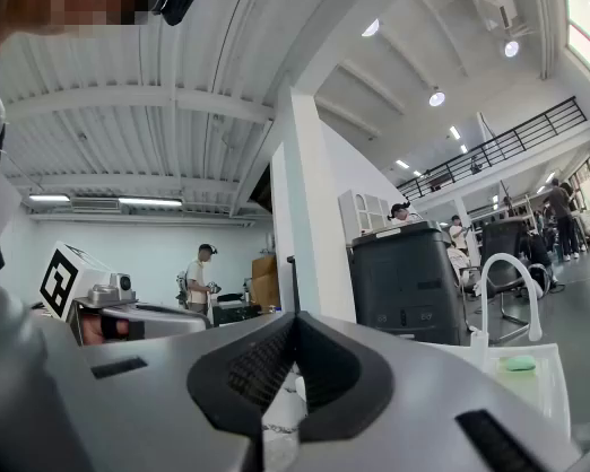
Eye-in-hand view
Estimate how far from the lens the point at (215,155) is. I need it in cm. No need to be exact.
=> 227 cm.
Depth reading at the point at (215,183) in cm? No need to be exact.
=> 293 cm.
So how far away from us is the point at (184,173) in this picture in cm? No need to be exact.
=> 253 cm.
